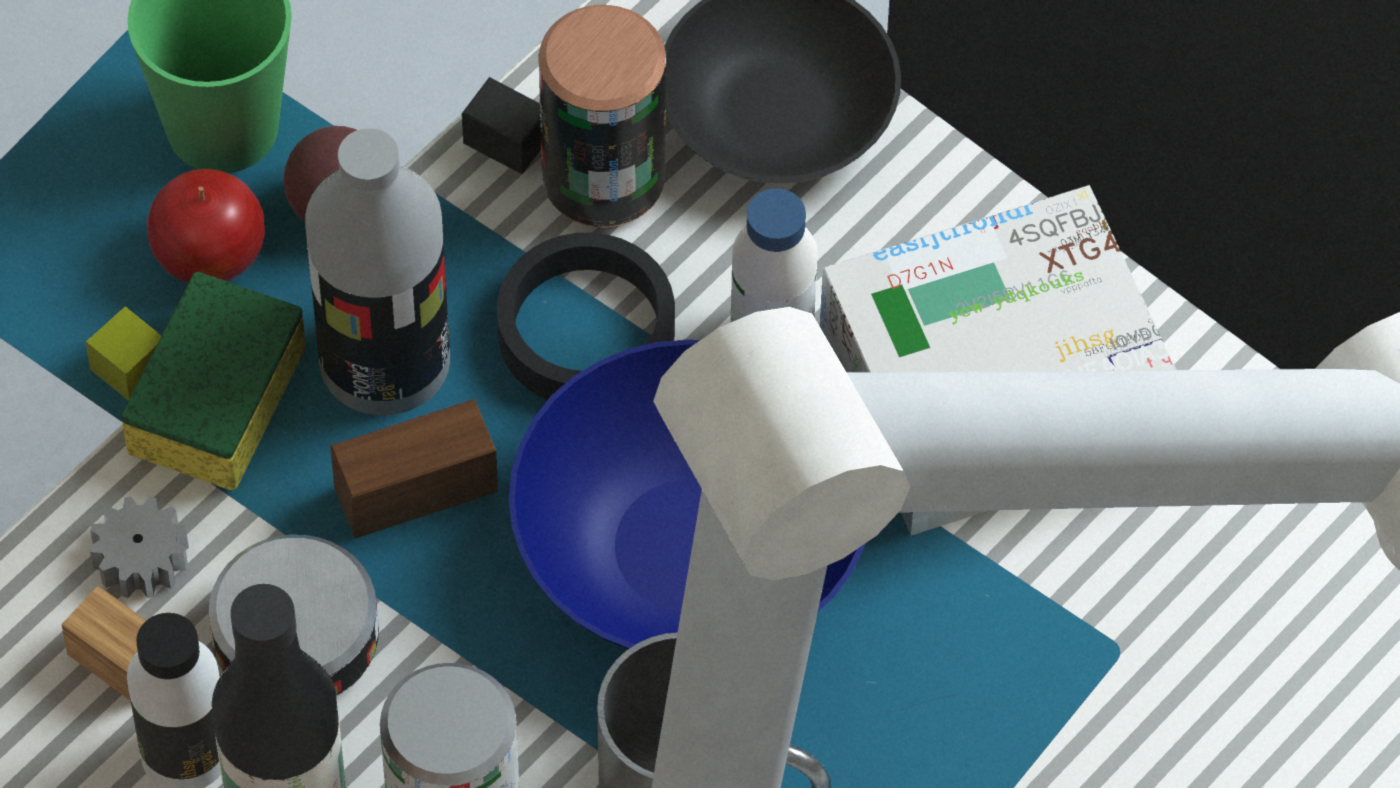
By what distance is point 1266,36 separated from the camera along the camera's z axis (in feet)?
10.34

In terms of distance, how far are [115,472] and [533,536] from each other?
0.23m

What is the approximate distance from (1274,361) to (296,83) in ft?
2.62

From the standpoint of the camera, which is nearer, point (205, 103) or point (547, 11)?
point (205, 103)

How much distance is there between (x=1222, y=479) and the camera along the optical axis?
2114mm

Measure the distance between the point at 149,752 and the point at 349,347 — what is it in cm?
23.8

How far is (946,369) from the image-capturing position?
2.86 m

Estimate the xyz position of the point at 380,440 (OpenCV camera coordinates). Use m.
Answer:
(-0.164, 0.024, 2.855)

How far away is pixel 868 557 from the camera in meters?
2.87

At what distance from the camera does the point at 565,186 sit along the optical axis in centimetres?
294.6

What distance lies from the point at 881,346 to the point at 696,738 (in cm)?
70.6

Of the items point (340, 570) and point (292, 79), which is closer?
point (340, 570)

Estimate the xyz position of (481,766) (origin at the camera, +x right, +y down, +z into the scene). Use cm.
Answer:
(-10.5, 17.9, 267.8)

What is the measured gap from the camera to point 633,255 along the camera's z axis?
2.94 meters

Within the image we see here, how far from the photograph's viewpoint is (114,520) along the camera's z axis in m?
2.86

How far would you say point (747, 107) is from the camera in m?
3.01

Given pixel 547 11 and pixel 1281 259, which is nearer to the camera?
pixel 1281 259

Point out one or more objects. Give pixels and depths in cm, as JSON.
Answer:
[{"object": "block", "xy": [103, 637], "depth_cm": 281.0}, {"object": "bottle", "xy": [274, 702], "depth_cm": 263.7}]
